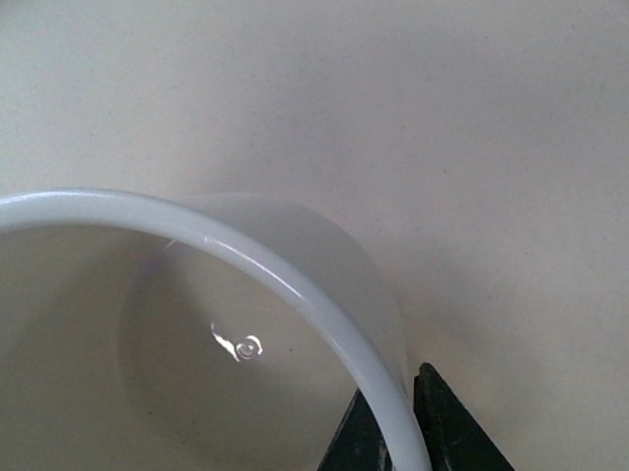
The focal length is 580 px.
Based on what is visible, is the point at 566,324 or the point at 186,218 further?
the point at 566,324

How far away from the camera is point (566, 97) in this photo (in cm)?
18.1

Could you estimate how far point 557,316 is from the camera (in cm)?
17.9

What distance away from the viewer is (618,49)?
0.592 feet

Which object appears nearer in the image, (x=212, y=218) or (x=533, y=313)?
(x=212, y=218)

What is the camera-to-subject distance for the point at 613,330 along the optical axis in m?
0.178

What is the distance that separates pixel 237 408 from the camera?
175 mm

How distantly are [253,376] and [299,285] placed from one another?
0.370 ft

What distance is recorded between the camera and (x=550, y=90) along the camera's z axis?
18.1cm

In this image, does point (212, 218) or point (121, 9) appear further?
point (121, 9)

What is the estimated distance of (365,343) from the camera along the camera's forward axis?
0.235 ft

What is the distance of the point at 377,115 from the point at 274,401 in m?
0.095

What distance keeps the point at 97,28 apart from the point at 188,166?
0.173ft

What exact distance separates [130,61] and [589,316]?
168 millimetres

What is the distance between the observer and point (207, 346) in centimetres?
17.6

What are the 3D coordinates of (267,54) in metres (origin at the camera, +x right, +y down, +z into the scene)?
(-0.015, -0.058, 0.186)

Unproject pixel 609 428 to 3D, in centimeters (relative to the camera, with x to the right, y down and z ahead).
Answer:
(9.6, 6.3, 17.7)

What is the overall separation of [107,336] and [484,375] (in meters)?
0.115

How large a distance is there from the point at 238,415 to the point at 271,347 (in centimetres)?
2.3

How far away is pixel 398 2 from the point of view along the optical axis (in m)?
0.184

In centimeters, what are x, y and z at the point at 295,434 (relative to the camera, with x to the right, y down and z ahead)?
(-0.6, 6.1, 17.5)
